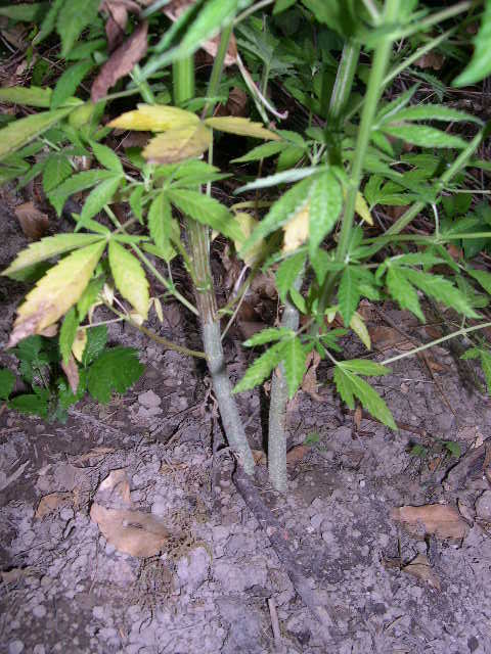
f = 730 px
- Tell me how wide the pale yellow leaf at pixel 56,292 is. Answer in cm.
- 2.8 centimetres
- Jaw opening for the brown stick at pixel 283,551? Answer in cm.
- 1.7 centimetres
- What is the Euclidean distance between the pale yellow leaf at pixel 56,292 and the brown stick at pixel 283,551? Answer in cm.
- 36.7 centimetres
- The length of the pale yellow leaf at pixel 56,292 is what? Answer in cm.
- 9.5 centimetres
